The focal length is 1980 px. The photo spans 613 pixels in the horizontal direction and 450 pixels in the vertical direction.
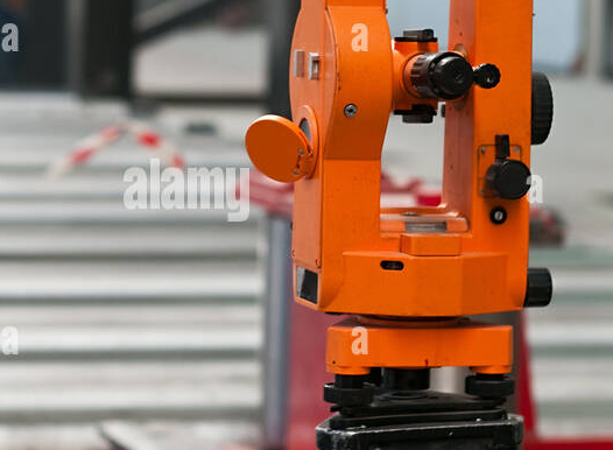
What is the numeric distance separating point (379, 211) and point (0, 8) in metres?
10.9

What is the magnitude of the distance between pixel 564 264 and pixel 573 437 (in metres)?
2.64

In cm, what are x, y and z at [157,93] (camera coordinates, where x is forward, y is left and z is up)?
(1392, 104, 92)

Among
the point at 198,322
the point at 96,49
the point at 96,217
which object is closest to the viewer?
the point at 198,322

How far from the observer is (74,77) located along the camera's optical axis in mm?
12203

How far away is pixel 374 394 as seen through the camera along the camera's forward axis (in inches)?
101

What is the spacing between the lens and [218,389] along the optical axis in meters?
5.19

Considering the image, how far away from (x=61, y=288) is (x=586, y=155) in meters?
6.71

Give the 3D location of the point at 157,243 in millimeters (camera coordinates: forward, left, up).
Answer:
(7141, 536, -65)

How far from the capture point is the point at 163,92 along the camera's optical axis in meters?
14.5

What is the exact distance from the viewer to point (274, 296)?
4538 mm

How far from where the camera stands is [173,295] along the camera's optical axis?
6335 millimetres

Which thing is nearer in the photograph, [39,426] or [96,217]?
[39,426]

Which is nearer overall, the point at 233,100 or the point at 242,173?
the point at 242,173

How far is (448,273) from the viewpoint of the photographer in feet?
8.58

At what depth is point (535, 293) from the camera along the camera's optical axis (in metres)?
2.69

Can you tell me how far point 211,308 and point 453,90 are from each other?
3.85 metres

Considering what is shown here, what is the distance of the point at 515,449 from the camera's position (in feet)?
8.47

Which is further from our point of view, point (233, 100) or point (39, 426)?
point (233, 100)

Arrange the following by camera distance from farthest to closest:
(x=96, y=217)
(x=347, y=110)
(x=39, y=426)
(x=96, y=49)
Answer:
1. (x=96, y=49)
2. (x=96, y=217)
3. (x=39, y=426)
4. (x=347, y=110)

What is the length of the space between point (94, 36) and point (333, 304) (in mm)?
9562

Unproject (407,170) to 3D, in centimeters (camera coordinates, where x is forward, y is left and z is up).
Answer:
(939, -47, 26)

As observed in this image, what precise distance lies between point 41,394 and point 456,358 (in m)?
2.57
